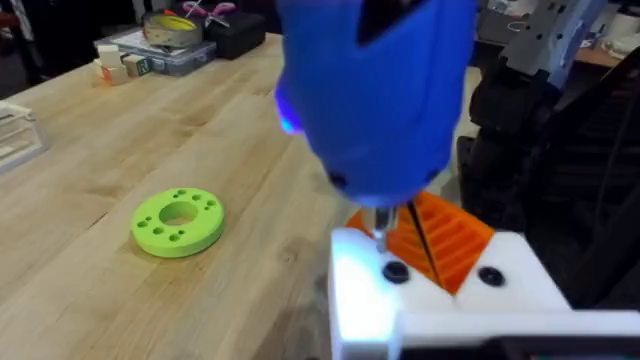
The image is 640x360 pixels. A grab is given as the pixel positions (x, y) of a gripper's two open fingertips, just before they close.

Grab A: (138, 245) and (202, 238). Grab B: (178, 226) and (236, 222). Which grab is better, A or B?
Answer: B

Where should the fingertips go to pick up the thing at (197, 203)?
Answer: [[180, 222], [193, 269]]

